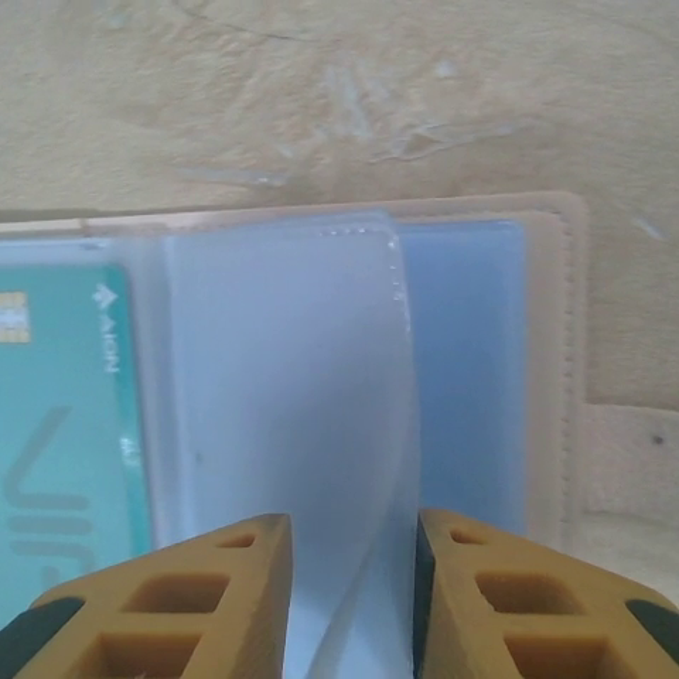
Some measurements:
**Question:** Estimate the distance between the camera and the card holder at 545,355. Give it in m. Answer in JSON.
**Answer:** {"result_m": 0.107}

**Question:** Say whether the teal card at 30,440 is less than 0.06m from the pincer tips. Answer in JSON.
**Answer:** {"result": false}

**Question:** In this camera frame, is the card holder at 545,355 above or below where the gripper is pointing, i.e. should it move up or down? Answer in JSON.
**Answer:** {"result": "up"}

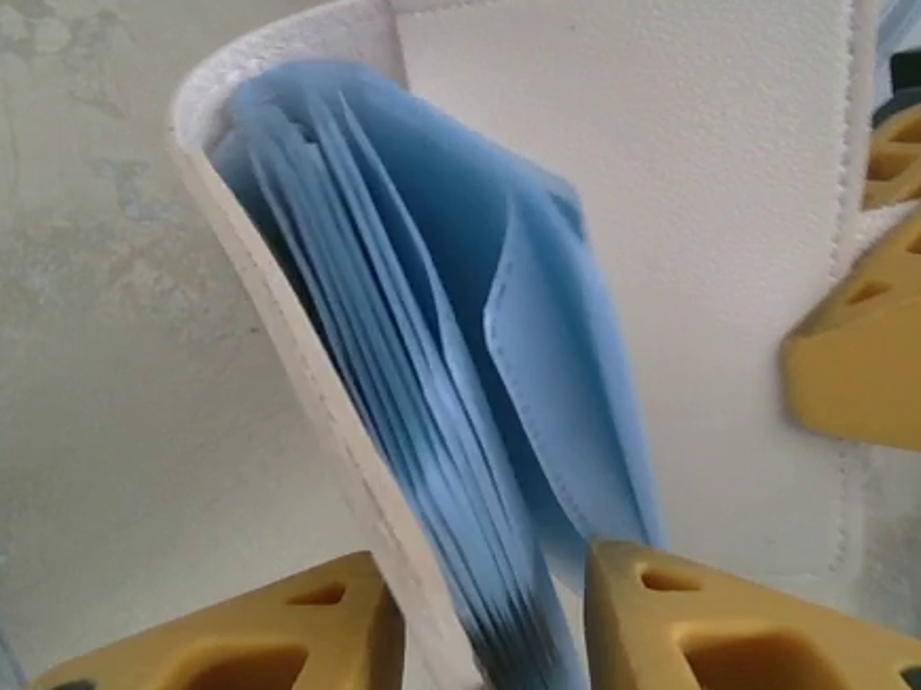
**Question:** Estimate the distance between the camera and the blue leaves at 447,327. Give it in m. Answer in JSON.
**Answer:** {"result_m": 0.077}

**Question:** Say whether the light-blue sleeves at 426,411 is less than 0.013m from the pincer tips. Answer in JSON.
**Answer:** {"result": false}

**Question:** In this camera frame, is the blue leaves at 447,327 above or below where the gripper is pointing, i.e. should it move up or down? Answer in JSON.
**Answer:** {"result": "up"}

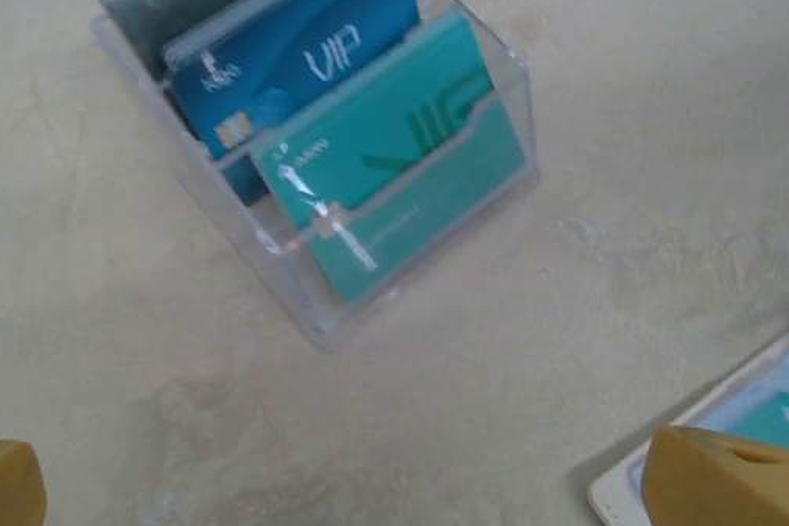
**Question:** Estimate the distance between the camera and the blue card at 308,47. Give it in m. Answer in JSON.
**Answer:** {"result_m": 0.198}

**Question:** In this camera frame, is the blue card at 308,47 above or below where the gripper is pointing, i.e. should it move up or down? Answer in JSON.
**Answer:** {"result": "up"}

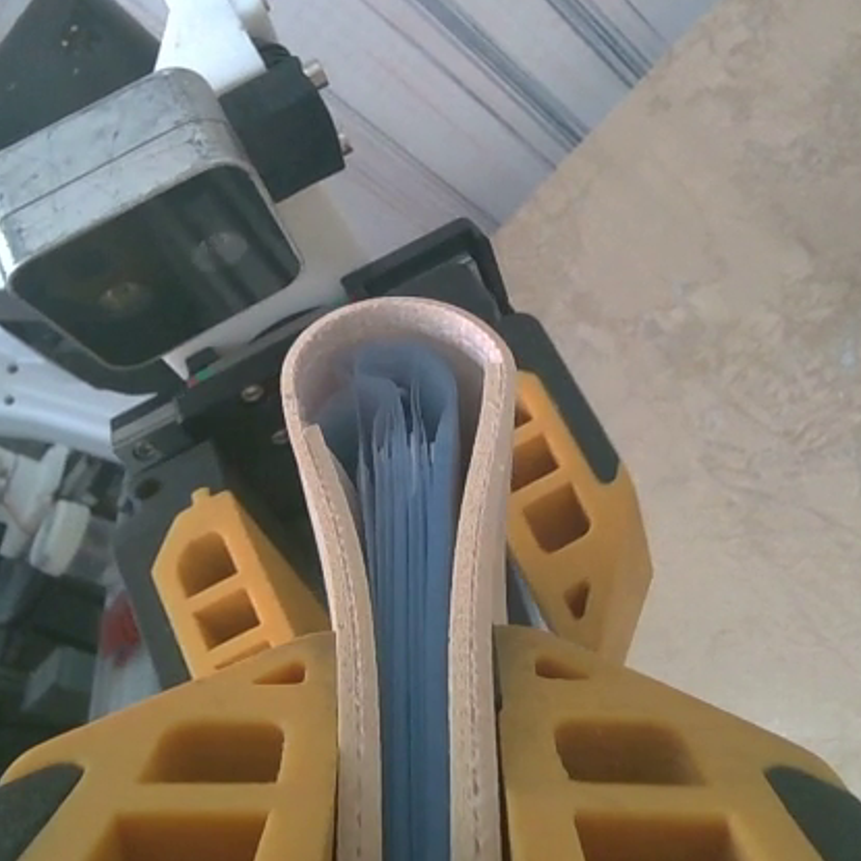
**Question:** Estimate the distance between the camera and the card holder at 382,328. Give it in m. Answer in JSON.
**Answer:** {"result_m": 0.101}

**Question:** In this camera frame, is the card holder at 382,328 above or below where the gripper is pointing, i.e. should it move up or down? Answer in JSON.
**Answer:** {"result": "up"}

